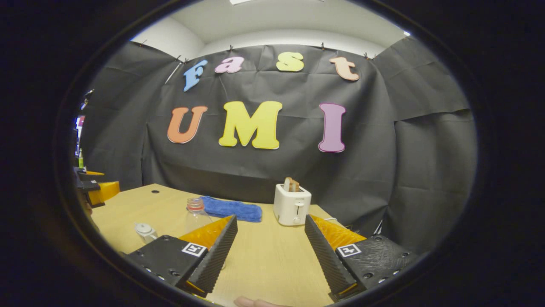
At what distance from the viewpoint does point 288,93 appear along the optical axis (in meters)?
0.739

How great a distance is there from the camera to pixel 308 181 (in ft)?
2.336

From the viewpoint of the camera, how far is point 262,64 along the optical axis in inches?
30.90

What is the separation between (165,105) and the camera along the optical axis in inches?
33.48

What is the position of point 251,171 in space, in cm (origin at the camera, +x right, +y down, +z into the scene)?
(-11.8, 9.1, 72.9)

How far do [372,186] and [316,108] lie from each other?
584 millimetres

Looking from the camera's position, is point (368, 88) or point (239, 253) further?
point (368, 88)

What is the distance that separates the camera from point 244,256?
27.3 cm

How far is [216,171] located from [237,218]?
0.353m

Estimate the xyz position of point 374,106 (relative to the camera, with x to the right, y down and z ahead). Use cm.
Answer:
(58.6, -33.0, 58.7)

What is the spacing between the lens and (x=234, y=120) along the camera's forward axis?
76.0cm

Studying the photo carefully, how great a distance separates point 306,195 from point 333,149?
1.041 feet

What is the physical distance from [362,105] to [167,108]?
1459mm

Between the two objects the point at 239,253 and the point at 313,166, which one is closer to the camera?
the point at 239,253

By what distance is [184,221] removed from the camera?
394 mm

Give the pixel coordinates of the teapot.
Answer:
(145, 231)

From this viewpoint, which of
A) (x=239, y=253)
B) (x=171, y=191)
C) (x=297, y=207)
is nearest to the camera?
(x=239, y=253)

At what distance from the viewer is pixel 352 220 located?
617 mm
